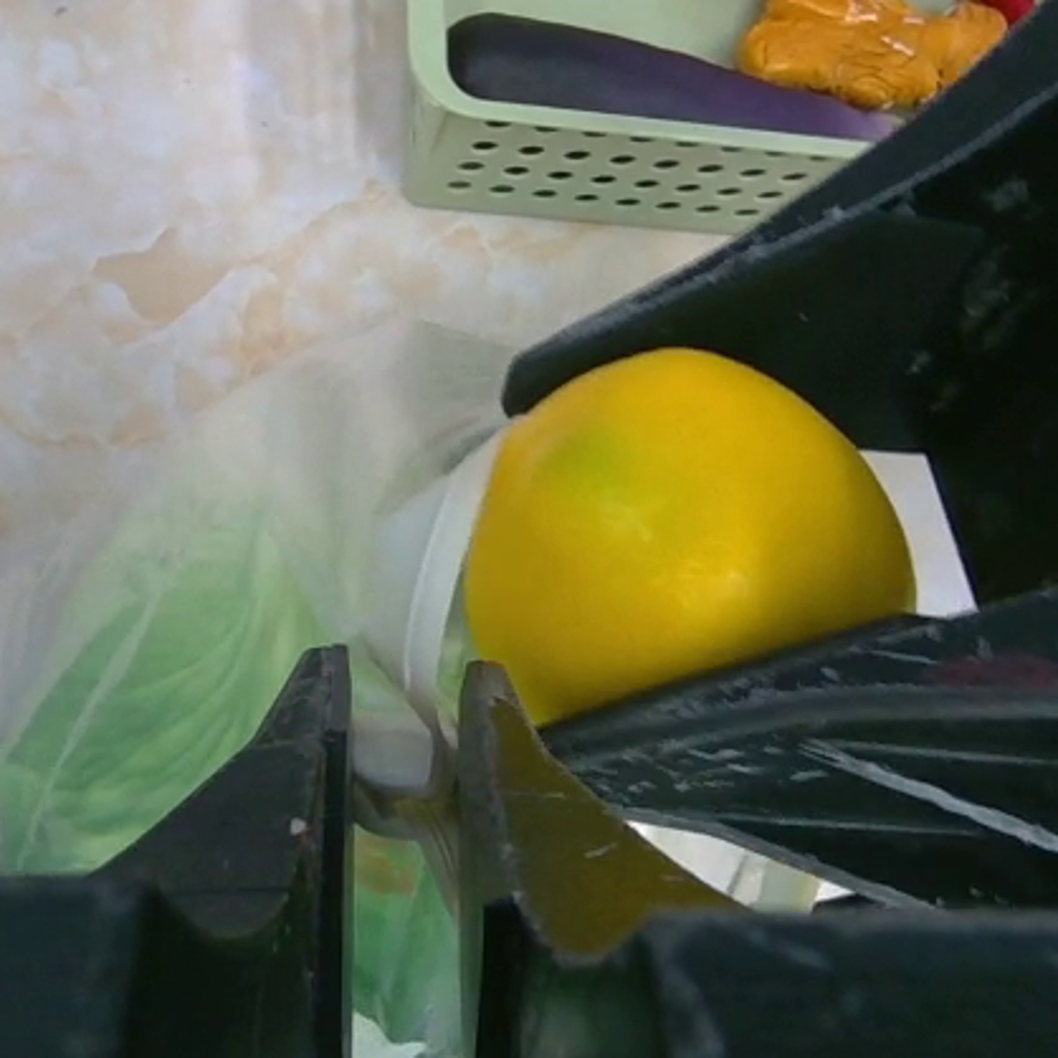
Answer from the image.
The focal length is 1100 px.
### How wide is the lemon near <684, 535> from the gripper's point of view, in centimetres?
5.5 centimetres.

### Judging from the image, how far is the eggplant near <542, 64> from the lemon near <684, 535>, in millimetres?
261 millimetres.

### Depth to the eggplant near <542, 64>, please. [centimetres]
34.6 centimetres.

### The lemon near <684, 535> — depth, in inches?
5.3 inches.

